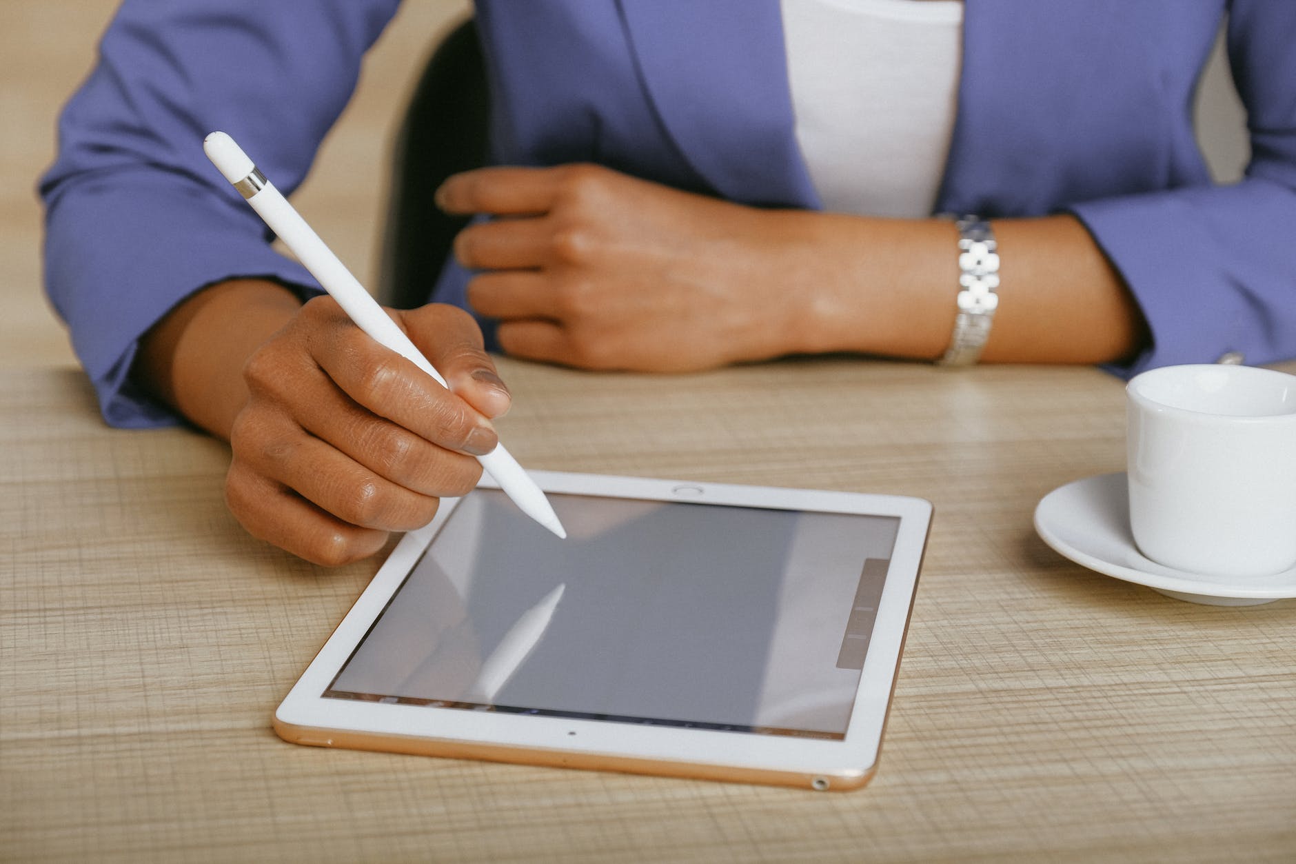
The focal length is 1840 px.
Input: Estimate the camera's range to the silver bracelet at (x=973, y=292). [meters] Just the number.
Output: 0.768
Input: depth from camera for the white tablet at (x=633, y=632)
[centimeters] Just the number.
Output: 55.1
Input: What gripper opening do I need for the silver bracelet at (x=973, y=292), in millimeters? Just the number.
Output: 16
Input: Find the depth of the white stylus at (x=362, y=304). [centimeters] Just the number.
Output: 57.6
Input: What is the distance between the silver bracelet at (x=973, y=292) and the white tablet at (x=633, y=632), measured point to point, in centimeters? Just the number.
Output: 28.4
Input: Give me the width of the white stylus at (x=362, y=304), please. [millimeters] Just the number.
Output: 8
